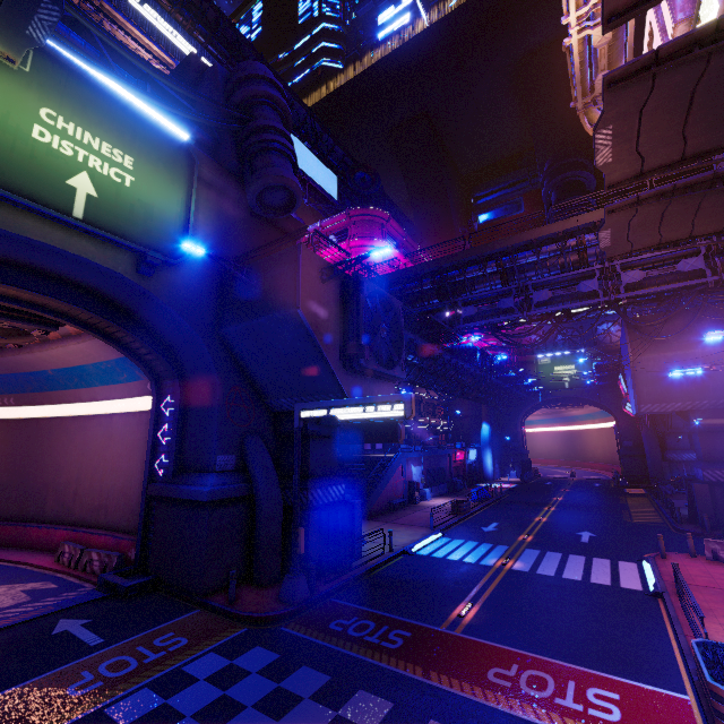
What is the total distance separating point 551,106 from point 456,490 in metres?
65.4

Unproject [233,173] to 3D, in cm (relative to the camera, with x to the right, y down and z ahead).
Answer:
(-635, -931, 1789)

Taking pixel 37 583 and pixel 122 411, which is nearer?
pixel 37 583

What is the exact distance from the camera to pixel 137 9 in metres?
30.2

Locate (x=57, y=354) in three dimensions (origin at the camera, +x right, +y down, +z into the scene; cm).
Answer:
(-1690, -41, 2006)

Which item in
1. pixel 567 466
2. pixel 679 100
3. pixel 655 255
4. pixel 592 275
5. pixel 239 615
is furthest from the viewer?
pixel 567 466

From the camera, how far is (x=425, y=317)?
66.5 ft

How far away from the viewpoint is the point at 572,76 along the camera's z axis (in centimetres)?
2044

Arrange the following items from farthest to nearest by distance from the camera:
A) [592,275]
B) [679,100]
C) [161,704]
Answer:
[592,275], [161,704], [679,100]

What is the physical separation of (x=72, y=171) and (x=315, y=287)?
8.67 meters

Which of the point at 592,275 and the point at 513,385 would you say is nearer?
the point at 592,275

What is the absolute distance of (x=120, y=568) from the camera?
16.5 meters

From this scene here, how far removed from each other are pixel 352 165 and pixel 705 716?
55.0m

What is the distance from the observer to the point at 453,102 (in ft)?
224

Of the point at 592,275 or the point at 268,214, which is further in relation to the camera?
the point at 592,275

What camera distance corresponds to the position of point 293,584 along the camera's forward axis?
13.2 metres

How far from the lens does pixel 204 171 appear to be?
1656 cm

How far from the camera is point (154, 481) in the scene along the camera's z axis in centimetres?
1748

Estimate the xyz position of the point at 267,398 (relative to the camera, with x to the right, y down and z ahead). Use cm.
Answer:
(-466, 181, 1786)

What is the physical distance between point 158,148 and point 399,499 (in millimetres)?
28995

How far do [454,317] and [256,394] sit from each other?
1704cm

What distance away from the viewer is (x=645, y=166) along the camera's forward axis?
9.59 metres

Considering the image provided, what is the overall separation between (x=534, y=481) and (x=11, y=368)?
5728 centimetres
